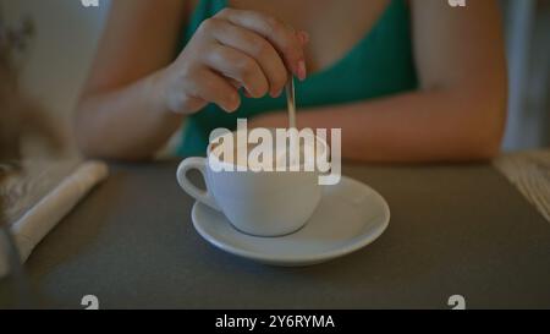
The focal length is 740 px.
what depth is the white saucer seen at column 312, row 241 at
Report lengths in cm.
About 56.2 centimeters
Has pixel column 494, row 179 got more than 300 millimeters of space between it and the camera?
Yes
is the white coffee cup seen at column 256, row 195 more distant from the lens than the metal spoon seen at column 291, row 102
No
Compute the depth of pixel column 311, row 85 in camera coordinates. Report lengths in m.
About 0.831 meters
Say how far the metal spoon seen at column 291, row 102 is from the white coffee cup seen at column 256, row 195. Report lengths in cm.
About 11.7 centimeters
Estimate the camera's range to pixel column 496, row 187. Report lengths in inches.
About 26.5 inches
